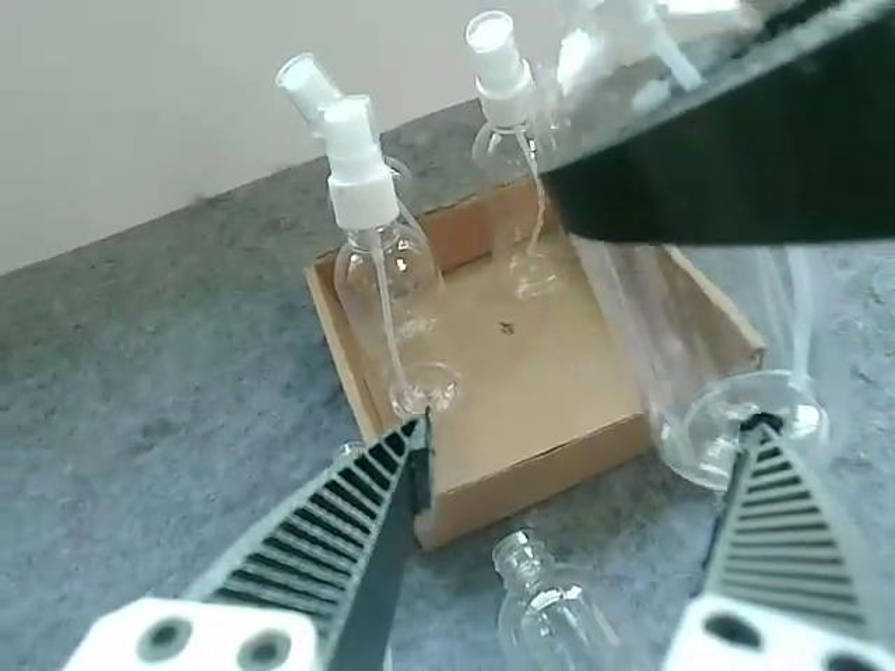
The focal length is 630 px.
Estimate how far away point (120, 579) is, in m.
0.272
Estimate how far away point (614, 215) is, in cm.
8.8
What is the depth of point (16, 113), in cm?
38.7
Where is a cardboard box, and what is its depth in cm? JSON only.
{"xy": [548, 415], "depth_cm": 28.2}
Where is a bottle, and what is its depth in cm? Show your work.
Position in the image: (386, 278)
Endpoints: (335, 277), (427, 240)
Apparent span = √((427 - 335)² + (277 - 240)²) = 99 px
Actual span ≈ 3.8 cm
Depth = focal length · actual span / apparent span = 630 · 3.8 / 99 = 24.2 cm
